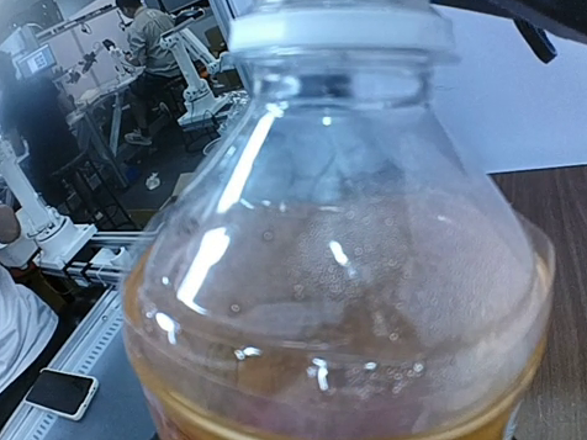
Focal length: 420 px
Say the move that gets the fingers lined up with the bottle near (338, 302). 0.000 meters right and 0.052 meters up
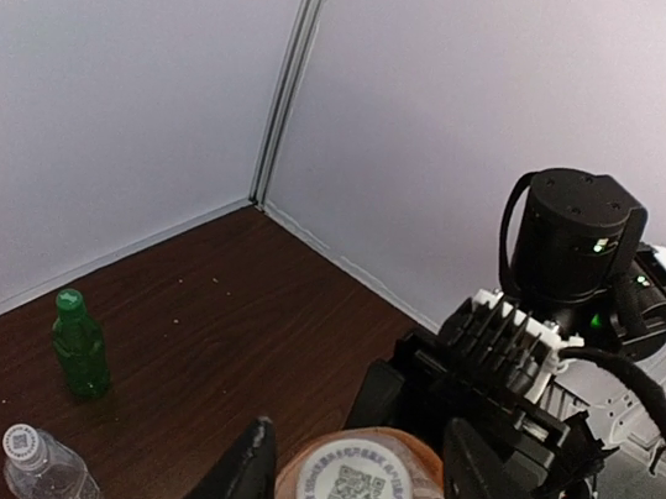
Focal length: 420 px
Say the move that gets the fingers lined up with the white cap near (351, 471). 0.002 meters left and 0.001 meters down
